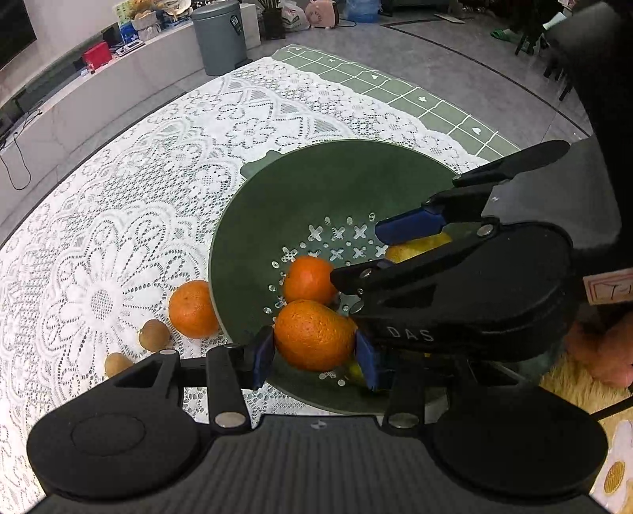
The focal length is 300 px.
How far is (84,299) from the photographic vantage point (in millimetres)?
245

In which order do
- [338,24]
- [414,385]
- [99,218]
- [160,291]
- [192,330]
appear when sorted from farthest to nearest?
[338,24]
[99,218]
[160,291]
[192,330]
[414,385]

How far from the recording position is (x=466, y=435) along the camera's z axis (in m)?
0.050

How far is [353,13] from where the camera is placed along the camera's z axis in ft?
5.405

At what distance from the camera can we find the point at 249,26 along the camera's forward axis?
1.290 metres

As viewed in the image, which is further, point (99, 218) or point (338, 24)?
point (338, 24)

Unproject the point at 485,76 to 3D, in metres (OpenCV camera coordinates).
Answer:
(1.025, -1.146, 1.314)

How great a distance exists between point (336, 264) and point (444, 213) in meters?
0.121

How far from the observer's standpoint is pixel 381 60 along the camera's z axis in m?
1.334

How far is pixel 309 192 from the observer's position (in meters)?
0.242

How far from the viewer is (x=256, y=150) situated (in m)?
0.336

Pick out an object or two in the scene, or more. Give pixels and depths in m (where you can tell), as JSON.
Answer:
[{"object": "grey bin", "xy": [220, 38], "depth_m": 1.086}, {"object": "green colander", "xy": [276, 206], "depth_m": 0.229}, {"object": "lace tablecloth", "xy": [118, 237]}]

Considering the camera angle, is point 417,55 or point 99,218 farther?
point 417,55

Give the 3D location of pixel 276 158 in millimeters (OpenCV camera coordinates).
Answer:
(-30, -78, 208)

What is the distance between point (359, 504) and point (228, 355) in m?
0.072

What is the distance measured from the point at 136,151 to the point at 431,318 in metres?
0.450

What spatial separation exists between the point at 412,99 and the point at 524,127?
1180mm

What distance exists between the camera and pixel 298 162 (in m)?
0.219
